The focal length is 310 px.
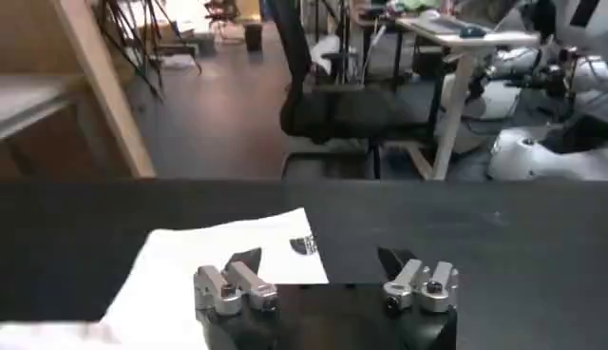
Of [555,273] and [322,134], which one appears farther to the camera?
[322,134]

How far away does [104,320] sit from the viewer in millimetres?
270

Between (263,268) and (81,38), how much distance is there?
35.65 inches

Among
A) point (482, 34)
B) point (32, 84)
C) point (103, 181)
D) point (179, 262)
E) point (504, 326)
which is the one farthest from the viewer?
point (482, 34)

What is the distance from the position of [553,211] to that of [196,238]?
16.55 inches

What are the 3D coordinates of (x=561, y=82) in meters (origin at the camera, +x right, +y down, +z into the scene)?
(0.836, -0.318, 1.003)

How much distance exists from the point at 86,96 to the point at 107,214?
78.6 cm

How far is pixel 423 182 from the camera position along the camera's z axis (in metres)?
0.427

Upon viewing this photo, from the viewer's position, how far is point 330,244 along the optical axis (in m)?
0.337

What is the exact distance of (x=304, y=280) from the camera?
29.8cm

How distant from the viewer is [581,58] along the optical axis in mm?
1007

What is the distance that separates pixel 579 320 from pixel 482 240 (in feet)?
0.327

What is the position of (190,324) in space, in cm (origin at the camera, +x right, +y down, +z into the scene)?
(-10.0, 12.4, 26.5)

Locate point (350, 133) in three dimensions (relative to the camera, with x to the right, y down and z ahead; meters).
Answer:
(0.210, -0.220, 1.496)

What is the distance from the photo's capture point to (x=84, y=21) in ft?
2.981

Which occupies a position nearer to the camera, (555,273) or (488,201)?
(555,273)

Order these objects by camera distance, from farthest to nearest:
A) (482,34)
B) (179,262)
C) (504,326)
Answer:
(482,34), (179,262), (504,326)

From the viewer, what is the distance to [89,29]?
943 mm

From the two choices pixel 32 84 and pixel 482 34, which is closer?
pixel 32 84

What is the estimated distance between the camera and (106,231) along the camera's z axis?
1.214ft

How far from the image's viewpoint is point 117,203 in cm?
41.8

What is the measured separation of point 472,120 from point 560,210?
7.547 ft

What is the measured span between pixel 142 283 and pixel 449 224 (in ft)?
1.092
